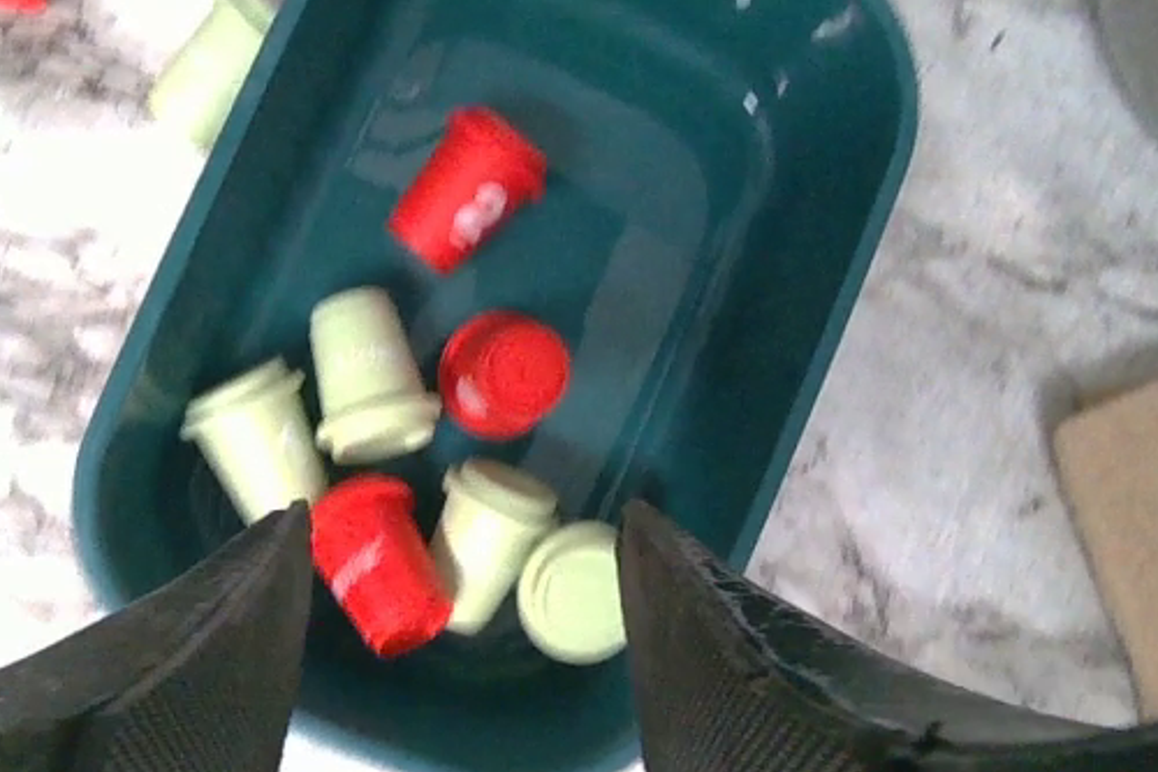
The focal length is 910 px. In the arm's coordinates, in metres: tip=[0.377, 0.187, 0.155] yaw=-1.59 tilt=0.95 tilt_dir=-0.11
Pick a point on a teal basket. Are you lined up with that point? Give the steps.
Teal basket: pixel (707, 70)
Where the gripper would land, going straight down: (412, 513)
Gap right in the image ≈ 0.096 m
Gap up in the image ≈ 0.142 m
Image right, in the arm's axes = (cos(yaw), sin(yaw)) = (cos(-1.59), sin(-1.59)) = (-0.019, -1.000)
Image up, in the arm's axes = (-sin(yaw), cos(yaw)) = (1.000, -0.019)
Move = gap right * image right + gap up * image up = 0.096 * (-0.019, -1.000) + 0.142 * (1.000, -0.019) = (0.140, -0.099) m
New position = tip + move = (0.377, 0.187) + (0.140, -0.099) = (0.517, 0.088) m
Length of the move = sqrt(0.140^2 + (-0.099)^2) = 0.171 m
Lined up (within 0.02 m)? 0.171 >= 0.02, so no
